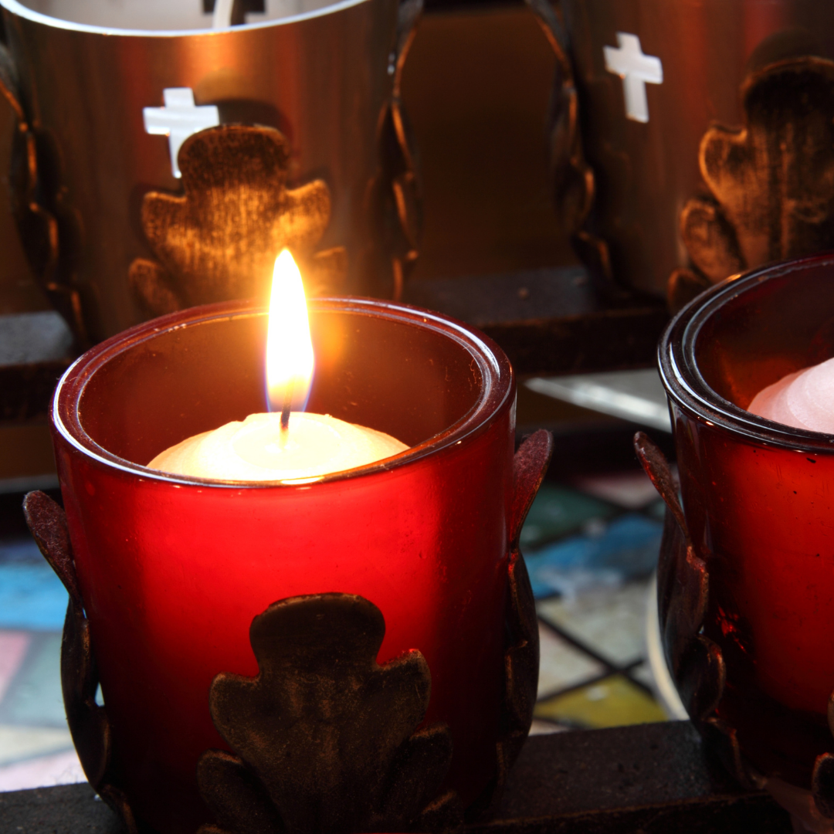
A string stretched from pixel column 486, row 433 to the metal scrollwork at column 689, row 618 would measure 0.044 meters.
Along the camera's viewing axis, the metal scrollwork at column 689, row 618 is 0.251 meters out.
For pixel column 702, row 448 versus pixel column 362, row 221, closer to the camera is pixel column 702, row 448.
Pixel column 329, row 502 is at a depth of 0.223 meters.
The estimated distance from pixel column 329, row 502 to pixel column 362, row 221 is 0.099 meters.
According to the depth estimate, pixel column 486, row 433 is 0.233 meters from the camera.
